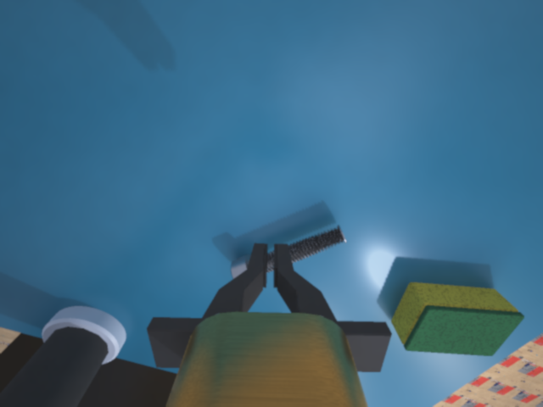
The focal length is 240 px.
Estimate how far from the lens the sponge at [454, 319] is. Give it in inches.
10.1 in
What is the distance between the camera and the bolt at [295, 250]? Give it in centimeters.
23.6 cm
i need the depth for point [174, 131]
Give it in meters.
0.207 m
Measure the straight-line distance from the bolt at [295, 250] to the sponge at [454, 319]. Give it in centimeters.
18.6 cm
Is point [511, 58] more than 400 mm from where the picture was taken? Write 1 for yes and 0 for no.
0
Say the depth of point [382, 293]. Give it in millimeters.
293 mm
